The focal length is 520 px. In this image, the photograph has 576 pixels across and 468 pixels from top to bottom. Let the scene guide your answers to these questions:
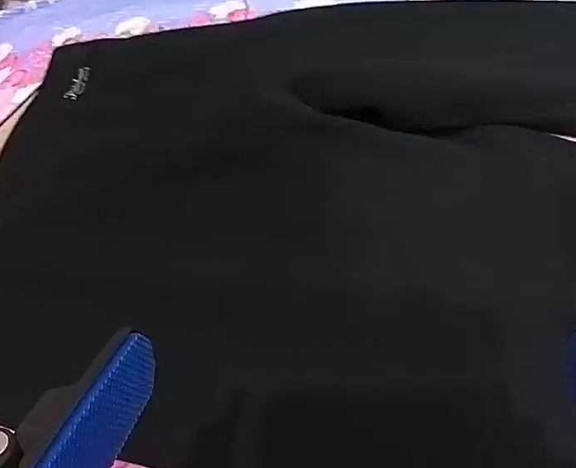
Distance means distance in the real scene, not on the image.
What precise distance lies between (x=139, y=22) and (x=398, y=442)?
475 millimetres

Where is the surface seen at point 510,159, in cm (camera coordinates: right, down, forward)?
(12.1, -4.0, 26.3)

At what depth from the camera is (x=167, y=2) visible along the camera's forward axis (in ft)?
1.689

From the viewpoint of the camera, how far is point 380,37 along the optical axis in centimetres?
36.2

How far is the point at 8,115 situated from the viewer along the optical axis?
40.7 cm

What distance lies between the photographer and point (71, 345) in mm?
236

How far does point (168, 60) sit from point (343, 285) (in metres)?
0.257

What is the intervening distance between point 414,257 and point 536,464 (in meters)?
0.110

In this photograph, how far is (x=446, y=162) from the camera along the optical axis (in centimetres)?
26.9

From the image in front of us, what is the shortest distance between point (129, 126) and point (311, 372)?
0.223m

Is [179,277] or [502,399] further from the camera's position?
[179,277]

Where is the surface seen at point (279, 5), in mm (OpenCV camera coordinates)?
(-12, -216, 460)

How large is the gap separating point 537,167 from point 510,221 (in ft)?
0.141

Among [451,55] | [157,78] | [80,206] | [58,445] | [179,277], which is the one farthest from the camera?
[157,78]

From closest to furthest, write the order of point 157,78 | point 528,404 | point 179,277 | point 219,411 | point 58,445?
point 58,445 < point 528,404 < point 219,411 < point 179,277 < point 157,78

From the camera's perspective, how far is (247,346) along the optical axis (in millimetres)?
223

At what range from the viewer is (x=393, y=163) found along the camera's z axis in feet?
0.891

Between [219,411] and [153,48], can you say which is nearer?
[219,411]

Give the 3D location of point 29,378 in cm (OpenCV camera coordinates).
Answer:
(-12.9, 7.3, 22.8)

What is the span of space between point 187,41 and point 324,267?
261mm

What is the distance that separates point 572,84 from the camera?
0.281 m

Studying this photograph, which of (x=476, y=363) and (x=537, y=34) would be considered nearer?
(x=476, y=363)

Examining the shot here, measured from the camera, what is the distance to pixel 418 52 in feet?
1.112
